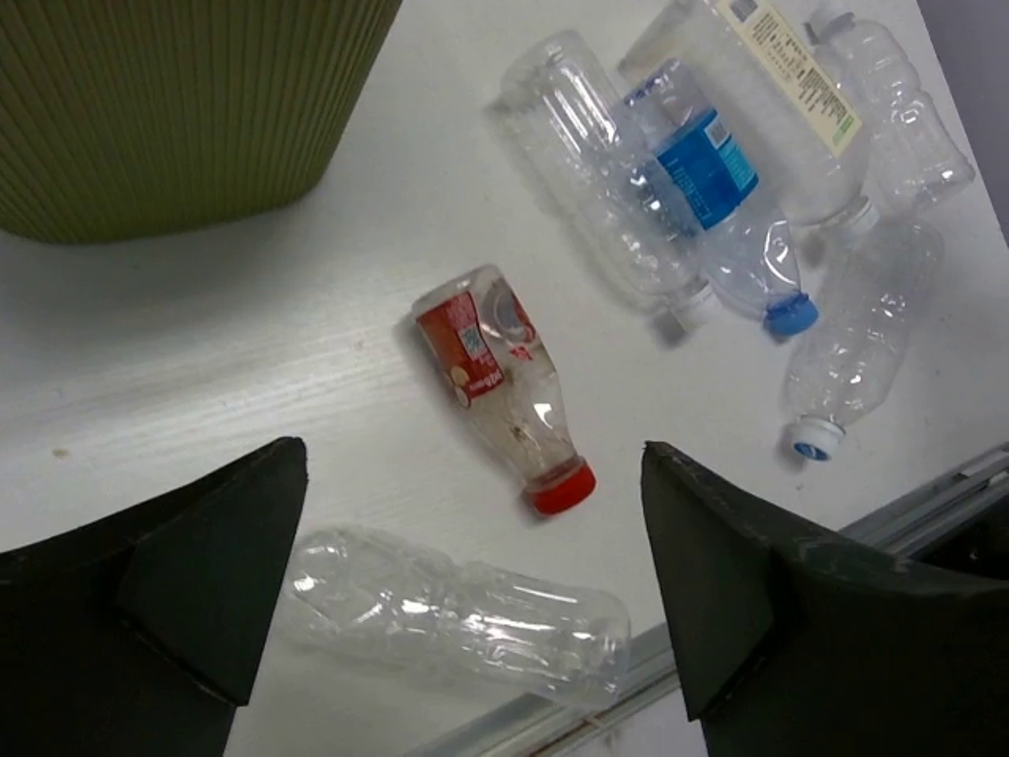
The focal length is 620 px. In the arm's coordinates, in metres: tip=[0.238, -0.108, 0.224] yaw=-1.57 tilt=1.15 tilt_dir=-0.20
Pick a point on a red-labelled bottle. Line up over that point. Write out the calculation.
Red-labelled bottle: pixel (481, 335)
Where the gripper would land: (326, 491)
Offset right in the image ≈ 0.071 m
Offset up in the image ≈ 0.085 m
Image right, in the arm's axes = (cos(yaw), sin(yaw)) = (cos(-1.57), sin(-1.57)) = (0.001, -1.000)
Image up, in the arm's axes = (-sin(yaw), cos(yaw)) = (1.000, 0.001)
Move = offset right · image right + offset up · image up = 0.071 · (0.001, -1.000) + 0.085 · (1.000, 0.001) = (0.085, -0.071) m
Goal = tip + move = (0.238, -0.108) + (0.085, -0.071) = (0.323, -0.179) m
Length of the move = √(0.085² + (-0.071)²) = 0.111 m
Lined up before moving (within 0.02 m)? 0.111 ≥ 0.02, so no
